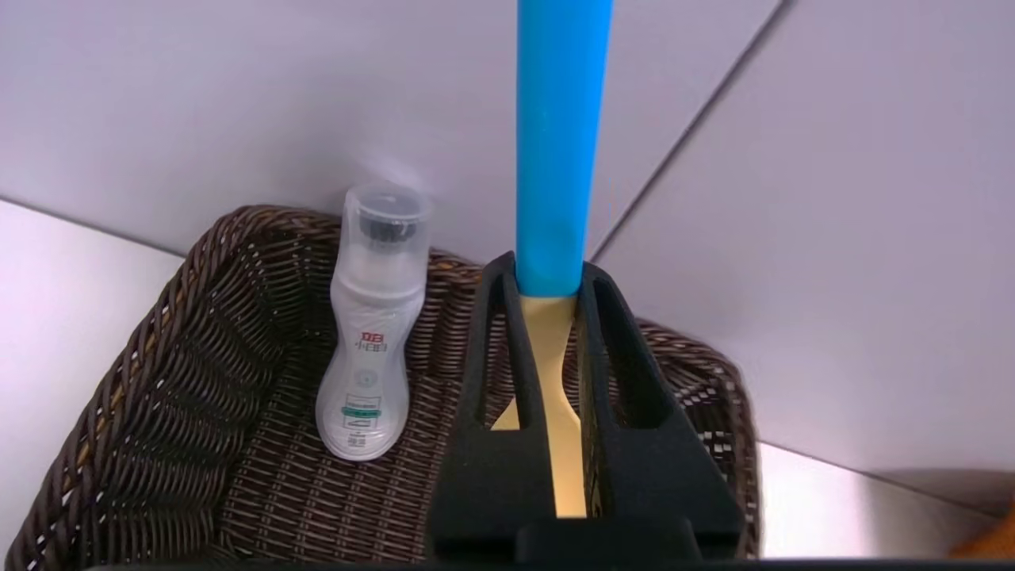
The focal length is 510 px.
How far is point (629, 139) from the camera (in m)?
0.19
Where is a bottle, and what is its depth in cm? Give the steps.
Pixel: (378, 280)
Endpoints: (336, 317), (411, 328)
Apparent size = sqrt((411 - 336)^2 + (328 - 317)^2) = 76 px
Real size: about 3.5 cm
Distance from the camera = focal length * real size / apparent size = 510 * 3.5 / 76 = 23.5 cm
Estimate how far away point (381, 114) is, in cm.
21.1
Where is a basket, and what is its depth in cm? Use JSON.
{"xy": [195, 477], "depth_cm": 26.0}
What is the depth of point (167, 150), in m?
0.26
